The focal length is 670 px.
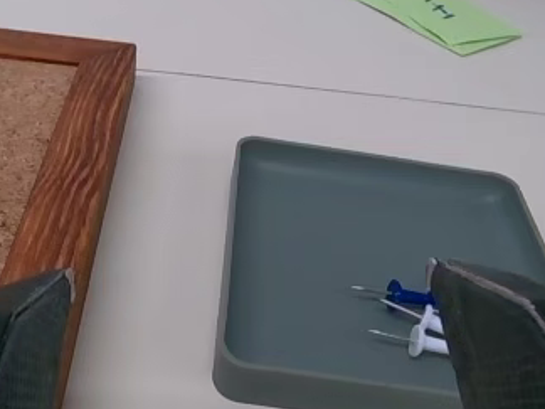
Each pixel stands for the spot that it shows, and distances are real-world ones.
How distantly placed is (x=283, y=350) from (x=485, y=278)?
0.079 m

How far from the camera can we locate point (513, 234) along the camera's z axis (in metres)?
0.219

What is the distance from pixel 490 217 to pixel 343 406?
10.0 centimetres

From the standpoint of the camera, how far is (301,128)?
254mm

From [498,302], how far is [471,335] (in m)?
0.010

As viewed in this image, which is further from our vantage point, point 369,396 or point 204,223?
point 204,223

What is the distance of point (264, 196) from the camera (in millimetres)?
208

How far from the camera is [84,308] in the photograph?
163 millimetres

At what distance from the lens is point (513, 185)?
22.9 cm

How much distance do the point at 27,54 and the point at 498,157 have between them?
0.597 ft

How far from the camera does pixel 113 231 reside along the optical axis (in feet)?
0.611

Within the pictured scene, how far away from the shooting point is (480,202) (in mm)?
230

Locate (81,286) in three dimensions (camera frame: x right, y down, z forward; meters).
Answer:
(-0.046, 0.020, 0.155)

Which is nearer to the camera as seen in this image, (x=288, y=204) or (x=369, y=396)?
(x=369, y=396)

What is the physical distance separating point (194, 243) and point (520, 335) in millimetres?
122

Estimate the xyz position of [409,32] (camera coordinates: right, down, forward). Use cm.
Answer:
(6.9, -8.7, 34.7)

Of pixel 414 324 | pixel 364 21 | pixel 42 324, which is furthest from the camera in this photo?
pixel 364 21

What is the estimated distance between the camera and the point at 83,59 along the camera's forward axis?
230 millimetres

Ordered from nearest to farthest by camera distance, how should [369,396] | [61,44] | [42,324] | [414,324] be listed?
[42,324], [369,396], [414,324], [61,44]

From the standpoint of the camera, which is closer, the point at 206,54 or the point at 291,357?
the point at 291,357

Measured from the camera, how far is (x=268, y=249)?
19.1 cm

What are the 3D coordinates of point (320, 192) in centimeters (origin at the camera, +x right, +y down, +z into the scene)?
(1.5, -0.4, 21.6)

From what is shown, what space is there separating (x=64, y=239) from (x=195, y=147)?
0.254ft
